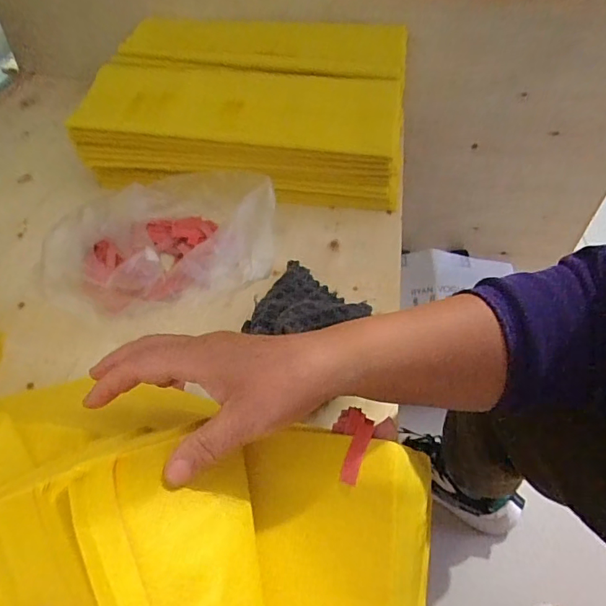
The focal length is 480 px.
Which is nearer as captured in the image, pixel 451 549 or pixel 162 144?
pixel 162 144

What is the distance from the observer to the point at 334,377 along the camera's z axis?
27.5 cm

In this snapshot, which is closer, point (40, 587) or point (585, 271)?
point (40, 587)

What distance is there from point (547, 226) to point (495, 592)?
60.8 centimetres

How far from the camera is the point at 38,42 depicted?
31.08 inches

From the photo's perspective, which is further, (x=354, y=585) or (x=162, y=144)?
(x=162, y=144)

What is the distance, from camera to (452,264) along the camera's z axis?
89.2 cm

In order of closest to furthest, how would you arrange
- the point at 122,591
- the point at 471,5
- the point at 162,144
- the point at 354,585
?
1. the point at 122,591
2. the point at 354,585
3. the point at 162,144
4. the point at 471,5

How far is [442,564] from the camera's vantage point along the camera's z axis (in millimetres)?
701

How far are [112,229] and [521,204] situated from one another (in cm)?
69.7

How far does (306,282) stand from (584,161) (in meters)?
0.587

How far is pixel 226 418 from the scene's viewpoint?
261 millimetres

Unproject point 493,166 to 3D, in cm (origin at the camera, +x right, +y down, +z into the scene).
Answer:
(31.6, -22.7, 80.2)

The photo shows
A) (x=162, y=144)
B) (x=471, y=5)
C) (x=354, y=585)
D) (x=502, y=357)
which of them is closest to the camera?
(x=354, y=585)

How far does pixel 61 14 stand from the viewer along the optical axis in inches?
29.55

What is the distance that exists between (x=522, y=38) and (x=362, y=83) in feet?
0.977

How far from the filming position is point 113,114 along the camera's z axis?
0.517 m

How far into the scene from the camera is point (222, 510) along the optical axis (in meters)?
0.262

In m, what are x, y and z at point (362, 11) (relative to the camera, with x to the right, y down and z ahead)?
(0.085, -0.417, 0.689)

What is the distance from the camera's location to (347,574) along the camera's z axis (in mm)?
278

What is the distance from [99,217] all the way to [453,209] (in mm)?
624

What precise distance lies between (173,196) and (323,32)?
1.076 feet

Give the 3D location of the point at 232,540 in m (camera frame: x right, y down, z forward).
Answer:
(-0.038, 0.126, 0.255)
